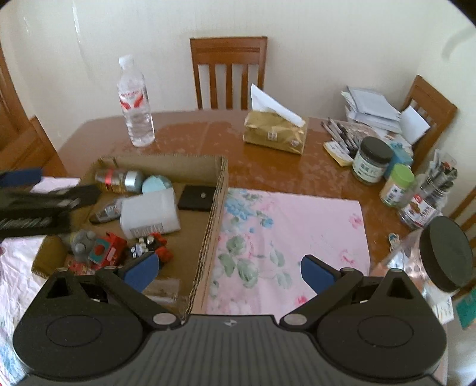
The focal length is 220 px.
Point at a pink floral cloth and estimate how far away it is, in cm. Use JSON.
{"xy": [268, 231], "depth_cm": 34.0}
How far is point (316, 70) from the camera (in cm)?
98.5
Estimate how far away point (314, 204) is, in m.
0.37
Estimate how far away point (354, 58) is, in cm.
87.7
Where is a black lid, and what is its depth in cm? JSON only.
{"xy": [375, 149], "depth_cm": 35.1}
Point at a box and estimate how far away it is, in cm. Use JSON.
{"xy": [265, 129], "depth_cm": 44.2}
